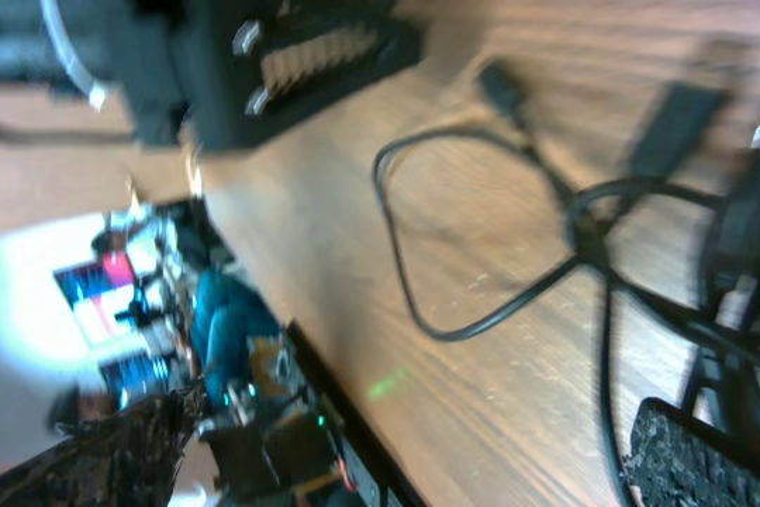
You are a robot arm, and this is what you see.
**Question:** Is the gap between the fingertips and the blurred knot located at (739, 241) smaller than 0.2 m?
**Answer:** yes

